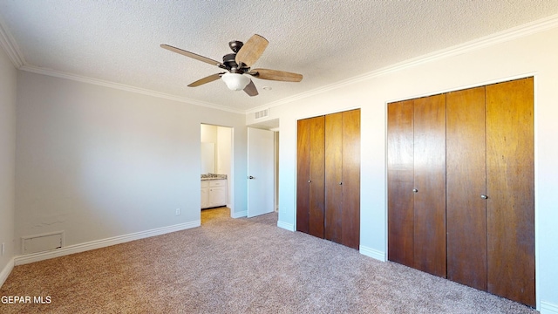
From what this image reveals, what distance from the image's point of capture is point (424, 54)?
2.46 meters

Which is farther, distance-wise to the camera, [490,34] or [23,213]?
[23,213]

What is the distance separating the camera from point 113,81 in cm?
330

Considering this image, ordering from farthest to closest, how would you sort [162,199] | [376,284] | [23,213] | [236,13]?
[162,199] > [23,213] > [376,284] > [236,13]

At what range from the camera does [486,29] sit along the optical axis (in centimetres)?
199

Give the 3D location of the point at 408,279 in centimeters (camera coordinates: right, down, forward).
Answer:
(140, 132, 241)

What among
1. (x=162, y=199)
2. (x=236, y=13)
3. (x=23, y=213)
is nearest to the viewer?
(x=236, y=13)

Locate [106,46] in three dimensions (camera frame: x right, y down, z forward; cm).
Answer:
(-177, -114, 230)

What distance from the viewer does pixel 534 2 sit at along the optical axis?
1661 millimetres

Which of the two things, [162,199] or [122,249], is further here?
[162,199]

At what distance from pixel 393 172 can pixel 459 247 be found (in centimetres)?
100

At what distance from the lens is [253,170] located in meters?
5.09

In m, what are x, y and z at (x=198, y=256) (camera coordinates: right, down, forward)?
(-1.07, 1.32, 2.95)

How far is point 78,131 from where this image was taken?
3.12 meters

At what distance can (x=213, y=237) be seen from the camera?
3684 mm

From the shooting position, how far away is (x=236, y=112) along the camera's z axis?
4.99 m

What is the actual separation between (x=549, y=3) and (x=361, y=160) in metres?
2.06

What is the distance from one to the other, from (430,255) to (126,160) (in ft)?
14.3

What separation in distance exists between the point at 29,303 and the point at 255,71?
9.56 ft

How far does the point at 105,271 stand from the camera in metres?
2.55

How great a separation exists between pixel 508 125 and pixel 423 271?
68.8 inches

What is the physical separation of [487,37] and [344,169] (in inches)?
81.2

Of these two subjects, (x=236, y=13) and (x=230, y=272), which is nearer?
(x=236, y=13)
